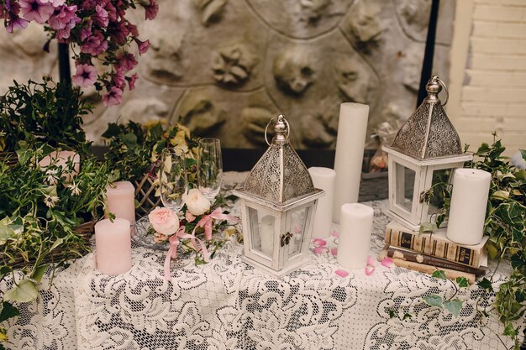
So how long's the white pillar candle seen at (349, 154)? Report lengths in cm. Digits only.
27
How wide do my fingers need to spread to hold the white pillar candle seen at (349, 154)? Report lengths in cm. Digits only.
6
With the gripper opened to 7 centimetres, will the silver lantern seen at (277, 207) fit between the fingers?
No
What is the depth value of the floral arrangement seen at (147, 147)? Report lengths in cm. Digits only.
181
Do you think the silver lantern seen at (277, 207) or the old book seen at (435, 244) is bigger in real life?
silver lantern
How far away does the old book seen at (435, 244) sit from the point where this was shot? Report lengths in cm. Digits only.
165
